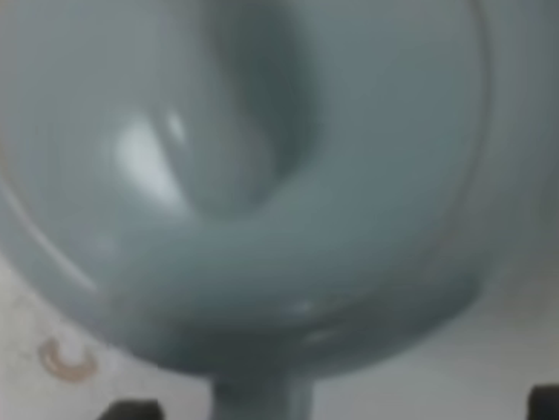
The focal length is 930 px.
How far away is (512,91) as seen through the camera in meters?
0.155

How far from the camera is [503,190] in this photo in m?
0.158

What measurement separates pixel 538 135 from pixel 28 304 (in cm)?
9.7

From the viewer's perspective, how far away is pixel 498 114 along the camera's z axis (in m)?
0.155

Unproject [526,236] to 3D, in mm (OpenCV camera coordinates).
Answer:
(43, 5, 160)

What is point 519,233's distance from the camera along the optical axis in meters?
0.161

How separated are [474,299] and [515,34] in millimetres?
46

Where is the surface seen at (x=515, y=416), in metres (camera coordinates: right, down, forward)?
(0.042, 0.037, 0.168)

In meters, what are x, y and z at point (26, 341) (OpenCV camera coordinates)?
(-0.047, 0.025, 0.178)

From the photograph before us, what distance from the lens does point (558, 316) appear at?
0.534 feet

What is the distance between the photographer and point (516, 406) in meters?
0.168

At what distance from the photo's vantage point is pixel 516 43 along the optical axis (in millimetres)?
154

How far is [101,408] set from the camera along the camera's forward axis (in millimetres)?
179

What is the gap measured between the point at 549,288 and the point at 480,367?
0.019 metres

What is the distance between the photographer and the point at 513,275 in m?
0.162
